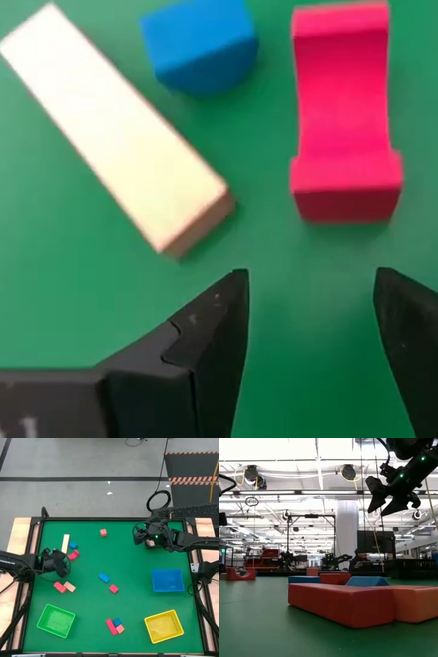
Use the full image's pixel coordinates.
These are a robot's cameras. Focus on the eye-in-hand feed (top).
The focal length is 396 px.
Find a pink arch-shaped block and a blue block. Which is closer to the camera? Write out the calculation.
Pink arch-shaped block: at (342, 122), depth ≈ 12.0 cm
Blue block: at (201, 44), depth ≈ 14.1 cm
Compare the depths: 12.0 < 14.1
Closer to the camera: pink arch-shaped block
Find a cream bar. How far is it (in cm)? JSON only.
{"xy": [113, 128], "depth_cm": 14.3}
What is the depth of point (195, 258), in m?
0.138
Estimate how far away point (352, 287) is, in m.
0.128
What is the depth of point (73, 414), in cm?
3.6
